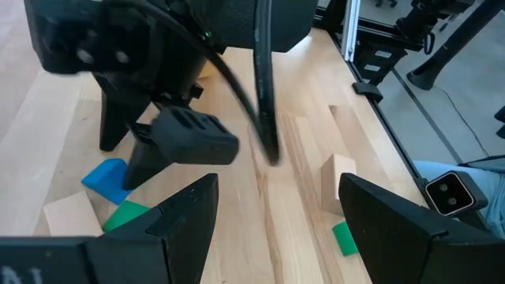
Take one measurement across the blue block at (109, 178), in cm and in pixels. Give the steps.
Real size ≈ 3.5 cm
Endpoints: (97, 166), (126, 195)
Apparent size = √((126 − 97)² + (195 − 166)²) = 41 px
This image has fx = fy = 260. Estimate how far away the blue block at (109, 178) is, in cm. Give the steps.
Distance from the camera = focal length × real size ÷ apparent size = 260 × 3.5 ÷ 41 = 22.2 cm
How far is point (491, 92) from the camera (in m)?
2.793
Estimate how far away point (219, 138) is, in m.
0.158
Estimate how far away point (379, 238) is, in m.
0.079
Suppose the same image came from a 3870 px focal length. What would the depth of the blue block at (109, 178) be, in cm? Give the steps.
Distance from the camera = focal length × real size ÷ apparent size = 3870 × 3.5 ÷ 41 = 330.4 cm
